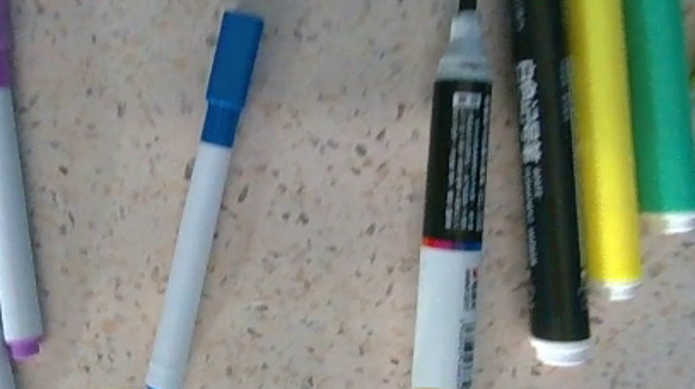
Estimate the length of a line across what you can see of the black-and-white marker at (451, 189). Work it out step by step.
True span ~ 1.5 cm
Edges: (425, 188), (483, 192)
Span in the image = sqrt((483 - 425)**2 + (192 - 188)**2) = 58 px
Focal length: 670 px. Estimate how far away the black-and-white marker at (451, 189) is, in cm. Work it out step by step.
Distance from the camera = focal length * true span / span in the image = 670 * 1.5 / 58 = 17.3 cm
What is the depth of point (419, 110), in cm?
18.6
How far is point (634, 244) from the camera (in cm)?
17.3
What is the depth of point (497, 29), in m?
0.185
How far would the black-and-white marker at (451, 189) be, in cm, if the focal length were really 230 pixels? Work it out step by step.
Distance from the camera = focal length * true span / span in the image = 230 * 1.5 / 58 = 5.9 cm
